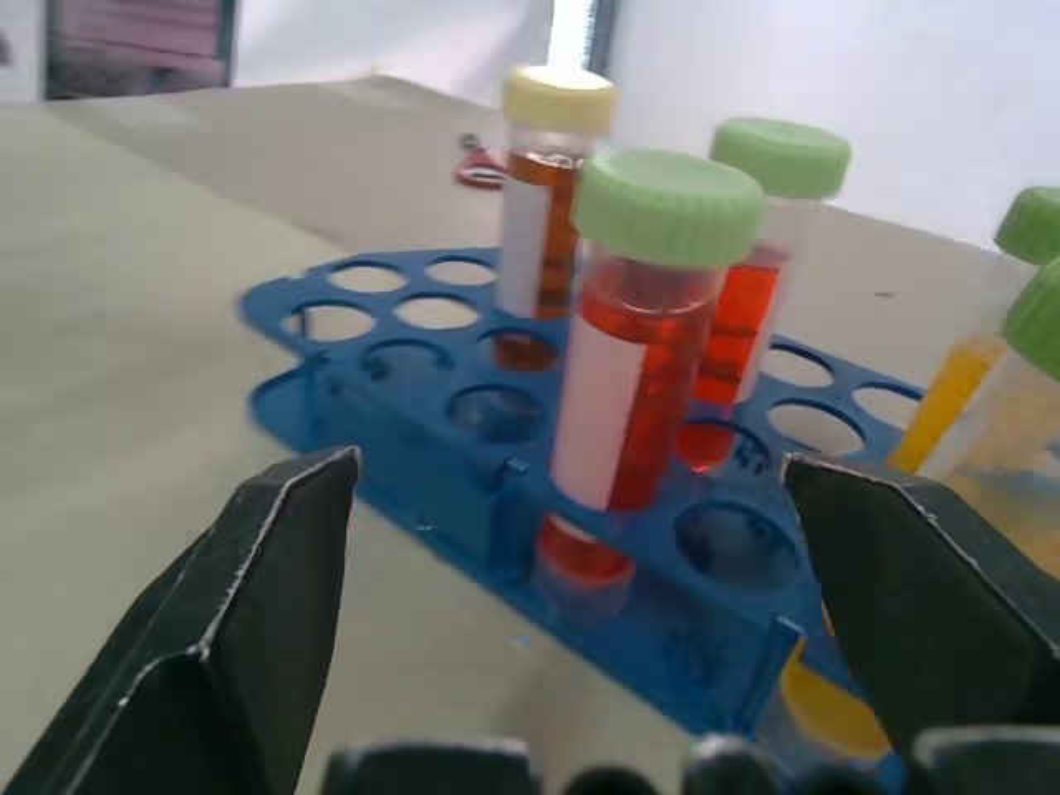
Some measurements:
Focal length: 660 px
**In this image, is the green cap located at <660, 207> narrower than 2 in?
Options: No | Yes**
Yes

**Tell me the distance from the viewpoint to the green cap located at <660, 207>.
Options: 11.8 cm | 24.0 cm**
11.8 cm

